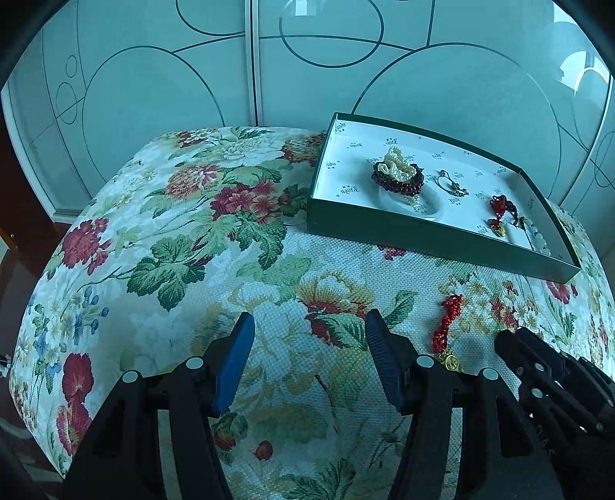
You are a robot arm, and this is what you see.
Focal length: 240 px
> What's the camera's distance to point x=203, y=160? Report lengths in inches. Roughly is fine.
Approximately 10 in.
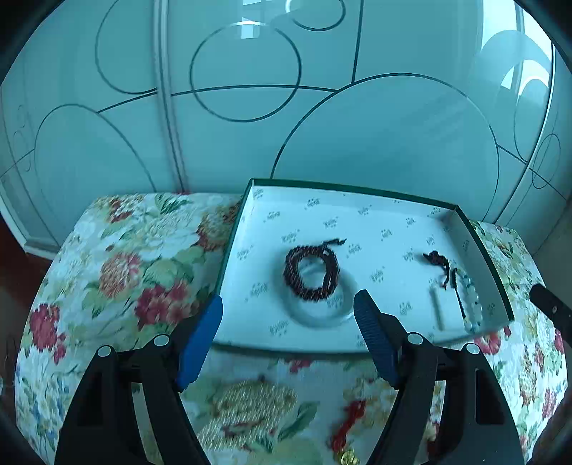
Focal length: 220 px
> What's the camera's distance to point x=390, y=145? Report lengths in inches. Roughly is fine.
Approximately 11 in.
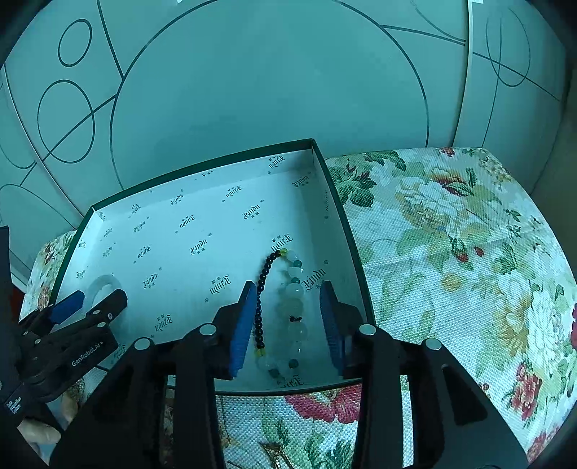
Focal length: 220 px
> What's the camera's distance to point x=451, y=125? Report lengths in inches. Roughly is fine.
Approximately 10 in.
